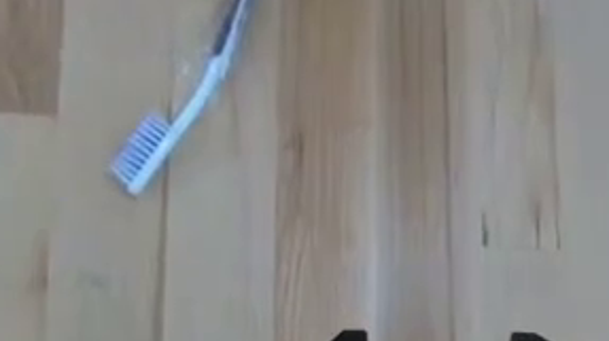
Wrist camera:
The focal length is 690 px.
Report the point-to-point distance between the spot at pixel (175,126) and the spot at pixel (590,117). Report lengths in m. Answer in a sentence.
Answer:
The distance from the spot at pixel (175,126) to the spot at pixel (590,117) is 0.193m.
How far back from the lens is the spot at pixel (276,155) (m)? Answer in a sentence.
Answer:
From the lens, the spot at pixel (276,155) is about 0.296m away.
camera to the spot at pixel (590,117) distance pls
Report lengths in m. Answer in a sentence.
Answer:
The camera sees the spot at pixel (590,117) at a depth of 0.324m.
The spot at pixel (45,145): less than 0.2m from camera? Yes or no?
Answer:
no
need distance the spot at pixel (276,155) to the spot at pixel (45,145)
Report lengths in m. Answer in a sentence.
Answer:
Taking depth into account, the spot at pixel (276,155) and the spot at pixel (45,145) are 0.091m apart.
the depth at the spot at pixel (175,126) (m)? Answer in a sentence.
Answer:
The spot at pixel (175,126) has a depth from the camera of 0.285m.
